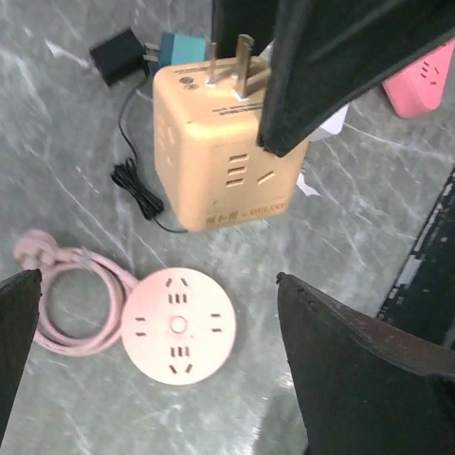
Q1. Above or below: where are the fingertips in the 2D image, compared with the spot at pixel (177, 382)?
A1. above

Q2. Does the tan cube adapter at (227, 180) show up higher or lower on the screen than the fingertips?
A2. higher

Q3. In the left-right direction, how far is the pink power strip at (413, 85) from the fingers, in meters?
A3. right 0.227 meters

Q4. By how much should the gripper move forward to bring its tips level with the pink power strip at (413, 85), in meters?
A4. 0.265 meters

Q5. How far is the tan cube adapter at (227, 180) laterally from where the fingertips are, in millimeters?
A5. right 28 millimeters

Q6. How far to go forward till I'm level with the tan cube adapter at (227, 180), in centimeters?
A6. 4.3 centimeters

